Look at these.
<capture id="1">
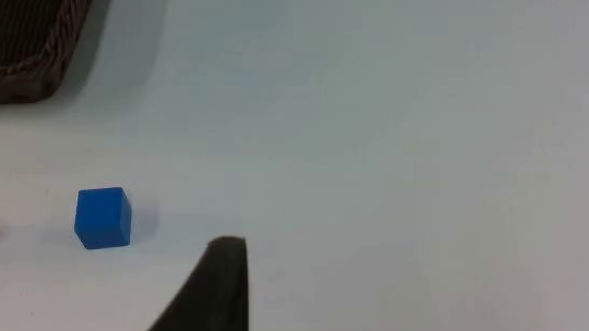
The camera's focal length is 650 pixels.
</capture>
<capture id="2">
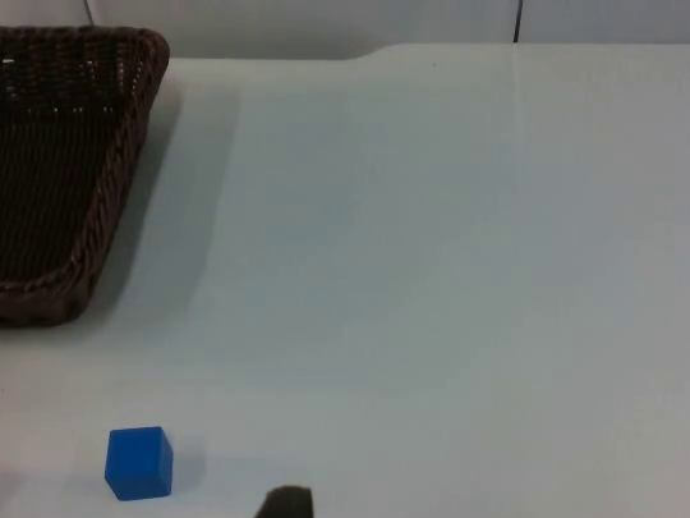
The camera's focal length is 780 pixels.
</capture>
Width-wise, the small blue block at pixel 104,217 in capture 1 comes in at 0.038 metres.
